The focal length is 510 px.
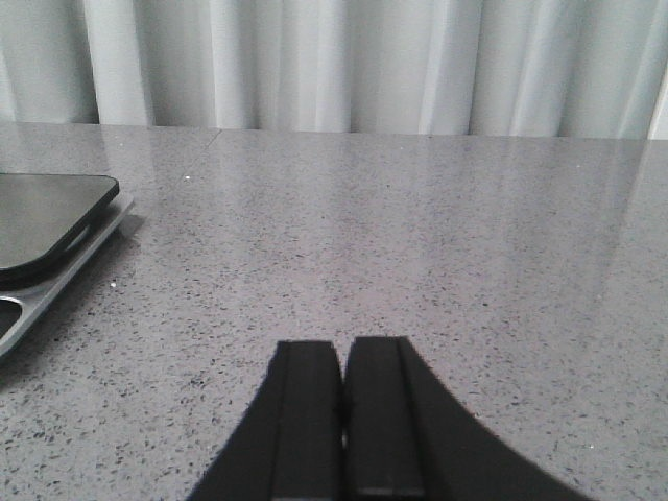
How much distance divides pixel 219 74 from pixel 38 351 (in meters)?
0.479

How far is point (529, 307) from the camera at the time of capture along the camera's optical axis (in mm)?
310

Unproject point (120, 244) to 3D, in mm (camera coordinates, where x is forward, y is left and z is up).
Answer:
(369, 150, -5)

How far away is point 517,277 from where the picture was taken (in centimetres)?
34.3

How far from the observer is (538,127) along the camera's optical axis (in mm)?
695

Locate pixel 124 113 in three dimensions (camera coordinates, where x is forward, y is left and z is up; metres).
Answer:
(0.680, 0.271, 0.165)

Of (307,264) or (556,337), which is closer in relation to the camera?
(556,337)

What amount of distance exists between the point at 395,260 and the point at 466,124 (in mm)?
408

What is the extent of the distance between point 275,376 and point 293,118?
2.098ft

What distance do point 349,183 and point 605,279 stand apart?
24.3cm

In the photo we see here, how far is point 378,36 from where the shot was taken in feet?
2.179

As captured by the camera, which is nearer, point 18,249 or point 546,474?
point 546,474

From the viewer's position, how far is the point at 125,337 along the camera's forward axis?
0.273m

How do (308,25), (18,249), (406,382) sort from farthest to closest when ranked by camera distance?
(308,25) > (18,249) > (406,382)

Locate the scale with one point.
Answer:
(47, 235)

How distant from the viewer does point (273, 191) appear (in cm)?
47.6

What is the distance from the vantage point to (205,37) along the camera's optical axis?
0.655m

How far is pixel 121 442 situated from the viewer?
0.693 feet
